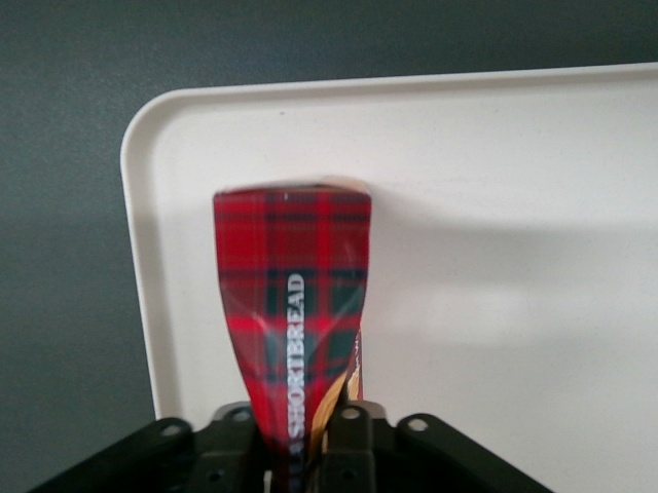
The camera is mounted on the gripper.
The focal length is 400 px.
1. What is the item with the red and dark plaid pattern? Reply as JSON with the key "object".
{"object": "shortbread package"}
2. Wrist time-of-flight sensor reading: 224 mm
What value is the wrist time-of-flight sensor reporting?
224 mm
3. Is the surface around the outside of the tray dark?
Yes, it is dark.
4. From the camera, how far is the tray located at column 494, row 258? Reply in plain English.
From the viewpoint of this photo, the tray located at column 494, row 258 is 20.9 cm away.
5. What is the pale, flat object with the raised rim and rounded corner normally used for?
It is normally used for holding or carrying things.
